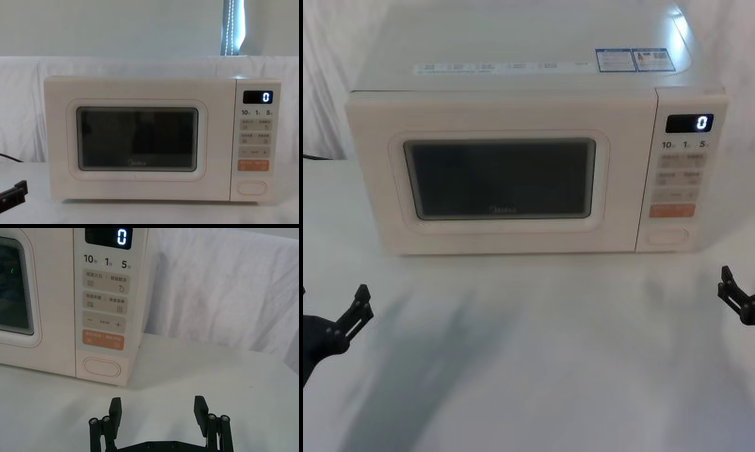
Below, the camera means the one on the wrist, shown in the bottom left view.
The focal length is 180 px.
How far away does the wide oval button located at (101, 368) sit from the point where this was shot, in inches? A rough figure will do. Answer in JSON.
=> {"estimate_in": 11}
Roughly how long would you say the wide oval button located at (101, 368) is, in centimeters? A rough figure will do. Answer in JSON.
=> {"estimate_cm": 6}
